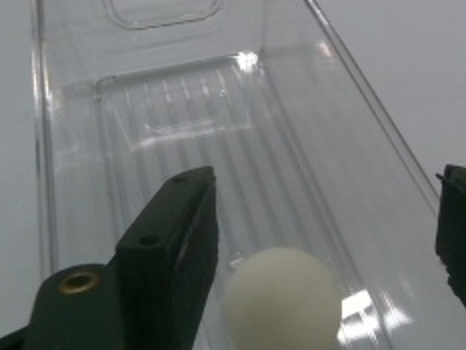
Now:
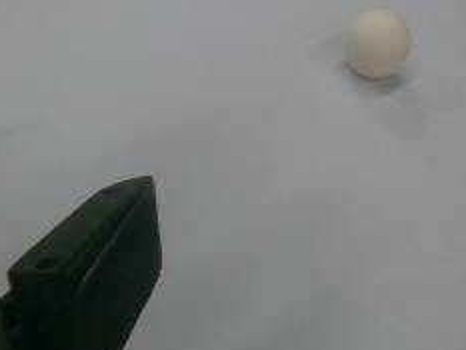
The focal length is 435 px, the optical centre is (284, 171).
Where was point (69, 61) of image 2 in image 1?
[351, 3]
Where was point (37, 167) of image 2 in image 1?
[341, 83]
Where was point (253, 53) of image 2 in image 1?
out of view
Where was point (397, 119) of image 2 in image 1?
out of view
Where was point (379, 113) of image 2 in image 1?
out of view
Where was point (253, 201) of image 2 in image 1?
out of view
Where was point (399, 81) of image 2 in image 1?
out of view
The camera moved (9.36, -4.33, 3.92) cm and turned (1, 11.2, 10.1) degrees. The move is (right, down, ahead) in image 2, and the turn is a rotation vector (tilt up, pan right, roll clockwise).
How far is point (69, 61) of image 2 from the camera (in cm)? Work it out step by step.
Match in image 1: (351, 3)
Lens distortion: small
With the camera's turn undone = (351, 3) rotated by (-1, -11.2, -10.1) degrees = (236, 11)
Disparity in x = 236 − 69 = 167 px
Pixels from centre = 236 − 284 = -48 px
Depth = (focal length × move right − pixels from centre × move ahead) / disparity = (435 × 9.36 − (-48) × 3.92) / 167 = (4071.6 − (-188.16)) / 167 = 4259.76 / 167 = 25.5 cm
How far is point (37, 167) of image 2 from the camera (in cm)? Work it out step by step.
Match in image 1: (341, 83)
Lens distortion: small
With the camera's turn undone = (341, 83) rotated by (-1, -11.2, -10.1) degrees = (240, 90)
Disparity in x = 240 − 37 = 203 px
Pixels from centre = 240 − 284 = -44 px
Depth = (focal length × move right − pixels from centre × move ahead) / disparity = (435 × 9.36 − (-44) × 3.92) / 203 = (4071.6 − (-172.48)) / 203 = 4244.08 / 203 = 20.9 cm
